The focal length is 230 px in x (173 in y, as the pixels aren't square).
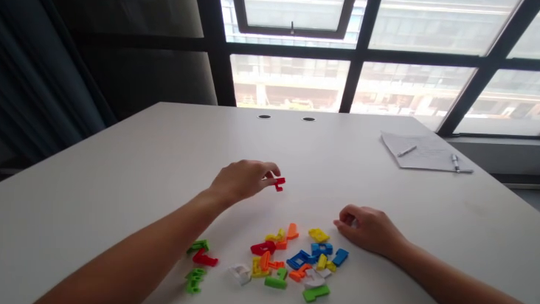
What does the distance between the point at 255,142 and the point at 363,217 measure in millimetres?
1174

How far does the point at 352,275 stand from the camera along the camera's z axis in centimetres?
29.8

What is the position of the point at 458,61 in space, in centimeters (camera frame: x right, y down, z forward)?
(116.6, -72.2, 152.9)

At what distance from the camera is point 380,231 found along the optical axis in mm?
331

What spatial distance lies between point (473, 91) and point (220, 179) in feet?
6.356

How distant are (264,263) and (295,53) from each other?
5.062 ft

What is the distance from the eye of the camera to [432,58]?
4.985 ft

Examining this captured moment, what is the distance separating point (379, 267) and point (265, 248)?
0.629 ft

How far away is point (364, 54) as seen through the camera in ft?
4.706

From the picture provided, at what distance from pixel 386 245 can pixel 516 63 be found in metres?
1.994

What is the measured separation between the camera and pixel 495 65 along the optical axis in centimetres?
149.7

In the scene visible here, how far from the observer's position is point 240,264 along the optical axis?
0.319 m

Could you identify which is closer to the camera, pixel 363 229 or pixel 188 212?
pixel 188 212

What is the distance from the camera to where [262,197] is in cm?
48.1

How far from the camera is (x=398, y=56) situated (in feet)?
4.853

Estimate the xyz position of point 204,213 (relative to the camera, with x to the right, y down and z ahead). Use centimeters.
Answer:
(-9.3, 11.6, 32.0)

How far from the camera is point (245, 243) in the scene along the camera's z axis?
368 millimetres

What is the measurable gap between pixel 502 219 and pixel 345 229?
381mm

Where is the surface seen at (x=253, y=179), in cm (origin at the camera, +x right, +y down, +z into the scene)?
(-2.9, 6.3, 39.4)
